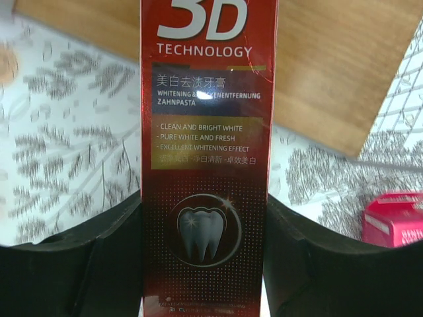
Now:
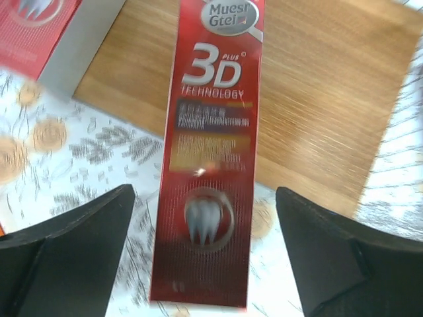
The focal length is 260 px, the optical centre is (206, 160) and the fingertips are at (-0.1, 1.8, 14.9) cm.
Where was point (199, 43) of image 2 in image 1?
out of view
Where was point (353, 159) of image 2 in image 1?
[365, 81]
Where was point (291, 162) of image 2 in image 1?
[292, 88]
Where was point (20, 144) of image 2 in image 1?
out of view
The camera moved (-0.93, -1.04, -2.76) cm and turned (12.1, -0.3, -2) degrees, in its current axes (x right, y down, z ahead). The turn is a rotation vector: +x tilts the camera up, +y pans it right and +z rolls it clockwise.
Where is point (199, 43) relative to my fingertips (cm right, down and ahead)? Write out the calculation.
Same point in image 1: out of view, so can't triangulate
Depth by eye ≈ 16.5 cm
Right of the camera = (x - centre x) · depth / focal length = (199 - 206) · 16.5 / 260 = -0.4 cm
Down from the camera = (y - centre y) · depth / focal length = (43 - 160) · 16.5 / 260 = -7.4 cm
From the fingertips = (right, down, depth) - fingertips = (-0.4, -7.4, 16.5) - (-0.1, 1.8, 14.9) = (-0.3, -9.2, 1.6) cm
If I closed now, would that point be between the fingertips? no
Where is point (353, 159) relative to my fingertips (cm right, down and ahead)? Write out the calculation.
Same point in image 1: (365, 81)
Lens distortion: small
With the camera's turn undone = (365, 81) rotated by (-12.1, 0.3, 2) degrees = (362, 143)
Shift in y = 143 - 159 = -16 px
Pixels from centre = 143 - 160 = -17 px
Depth = (focal length · move down - pixels from centre · move ahead) / shift = (260 · (-1.04) - (-17) · (-2.76)) / (-16) = (-270.4 - 46.92) / (-16) = -317.32 / (-16) = 19.8 cm
Right of the camera = (x - centre x) · depth / focal length = (353 - 206) · 19.8 / 260 = 11.2 cm
Down from the camera = (y - centre y) · depth / focal length = (159 - 160) · 19.8 / 260 = -0.1 cm
From the fingertips = (right, down, depth) - fingertips = (11.2, -0.1, 19.8) - (-0.1, 1.8, 14.9) = (11.3, -1.9, 4.9) cm
If I closed now, would that point be between the fingertips? no
